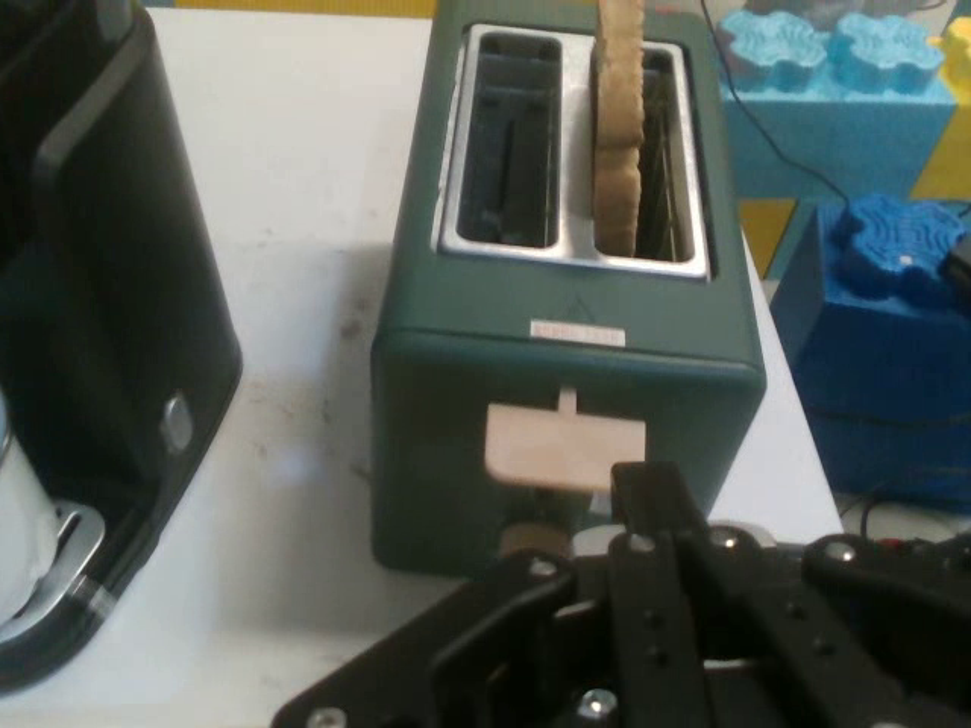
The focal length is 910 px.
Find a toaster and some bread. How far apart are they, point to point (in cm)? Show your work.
Toaster: pixel (454, 366), depth ≈ 28.6 cm
Bread: pixel (616, 120), depth ≈ 30.2 cm
Offset across the image ≈ 9.6 cm
Depth offset = 30.2 - 28.6 = 1.6 cm
Straight-line distance = √(offset across the image² + depth offset²) = √(9.6² + 1.6²) = 9.7 cm
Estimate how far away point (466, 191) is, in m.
0.33
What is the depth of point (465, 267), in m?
0.30
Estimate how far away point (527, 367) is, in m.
0.28
